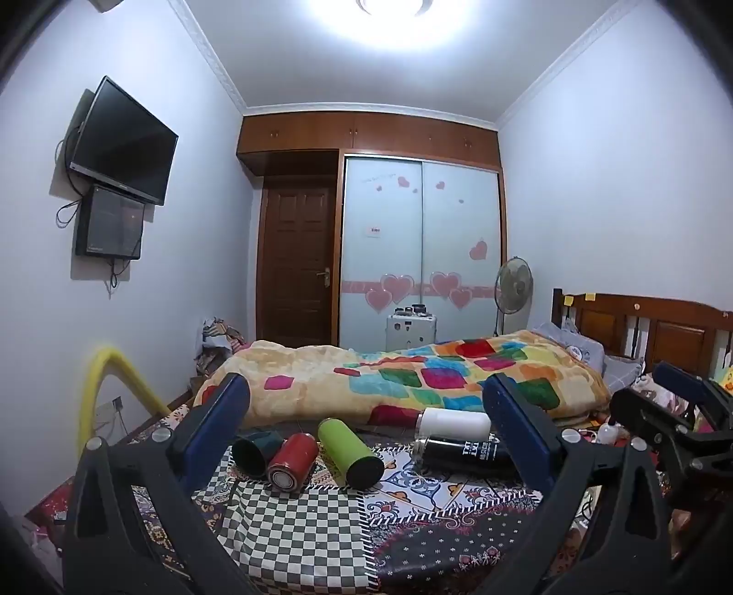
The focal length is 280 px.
(1) I want to know how far the spot at (x=239, y=159) is from the camera.
Solution: ~235 centimetres
(2) closest to cam between the spot at (x=410, y=259) and the spot at (x=314, y=338)?
Solution: the spot at (x=410, y=259)
(3) Who's closer to the camera, the spot at (x=396, y=475) or the spot at (x=243, y=212)?
Solution: the spot at (x=396, y=475)
